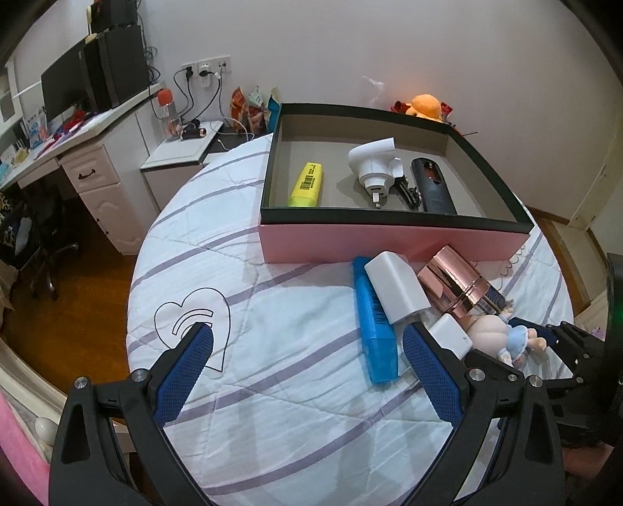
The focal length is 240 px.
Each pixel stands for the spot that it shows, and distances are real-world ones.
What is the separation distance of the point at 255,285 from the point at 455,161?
350 mm

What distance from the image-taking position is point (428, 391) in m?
0.08

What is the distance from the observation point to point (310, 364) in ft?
0.50

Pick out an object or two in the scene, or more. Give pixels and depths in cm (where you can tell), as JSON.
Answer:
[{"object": "yellow highlighter", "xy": [307, 184], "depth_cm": 23.7}, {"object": "pink box", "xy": [389, 241], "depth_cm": 18.3}, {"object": "office desk", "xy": [70, 155]}]

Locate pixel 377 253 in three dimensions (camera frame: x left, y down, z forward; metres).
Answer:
(-0.060, -0.003, 0.194)

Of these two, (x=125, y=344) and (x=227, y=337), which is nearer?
(x=227, y=337)

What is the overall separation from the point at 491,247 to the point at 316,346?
20.1 centimetres

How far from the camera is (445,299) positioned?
16.2 cm

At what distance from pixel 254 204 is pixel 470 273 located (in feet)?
0.70

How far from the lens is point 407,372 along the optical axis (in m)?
0.15

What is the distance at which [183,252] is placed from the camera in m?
0.20

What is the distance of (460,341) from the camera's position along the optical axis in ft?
0.47

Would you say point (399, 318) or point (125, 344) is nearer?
point (399, 318)

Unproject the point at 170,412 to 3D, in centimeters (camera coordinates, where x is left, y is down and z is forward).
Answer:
(4.7, 5.4, 6.0)

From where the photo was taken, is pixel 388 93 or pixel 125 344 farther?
pixel 388 93

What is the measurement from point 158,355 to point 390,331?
0.17 meters

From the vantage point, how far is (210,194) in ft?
0.82

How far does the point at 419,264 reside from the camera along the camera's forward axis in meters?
0.20
